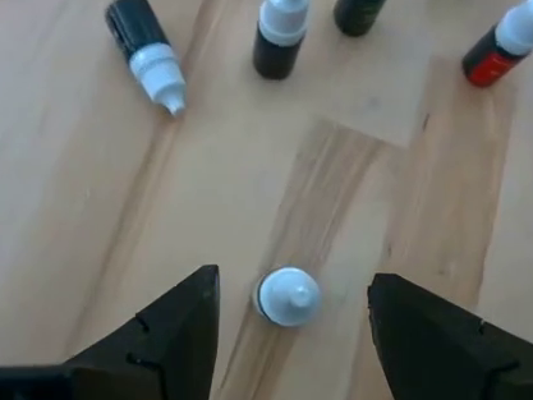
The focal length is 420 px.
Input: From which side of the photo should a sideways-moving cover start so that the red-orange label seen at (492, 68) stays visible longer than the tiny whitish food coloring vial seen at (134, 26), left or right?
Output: Left.
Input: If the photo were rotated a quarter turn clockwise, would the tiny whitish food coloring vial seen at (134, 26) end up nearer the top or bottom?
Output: Top.
